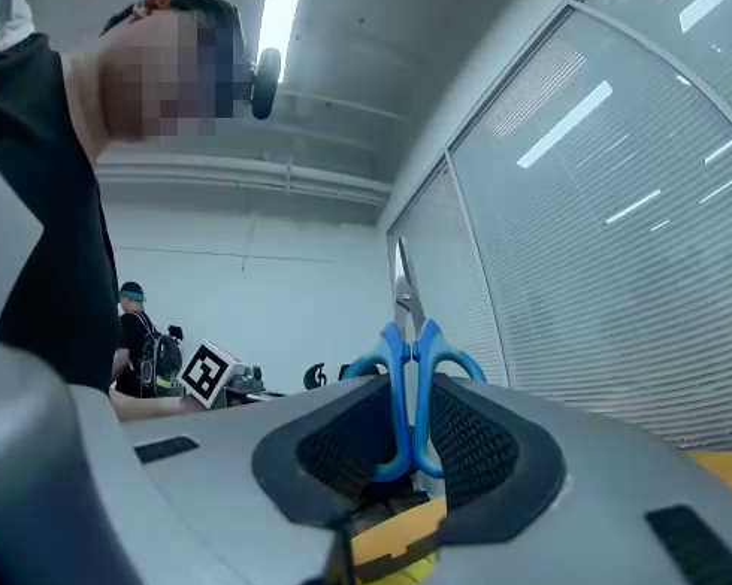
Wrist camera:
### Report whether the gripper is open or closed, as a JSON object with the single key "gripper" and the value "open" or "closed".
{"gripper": "closed"}

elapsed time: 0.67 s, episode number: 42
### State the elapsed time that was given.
The elapsed time given is 0.67 s.

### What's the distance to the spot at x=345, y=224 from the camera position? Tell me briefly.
Roughly 240 centimeters from the viewpoint.

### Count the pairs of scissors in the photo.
One pair

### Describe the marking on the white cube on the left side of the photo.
It has a black-and-white square marker pattern, like a fiducial tag.

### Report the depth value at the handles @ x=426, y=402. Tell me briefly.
Estimated at 10 centimeters.

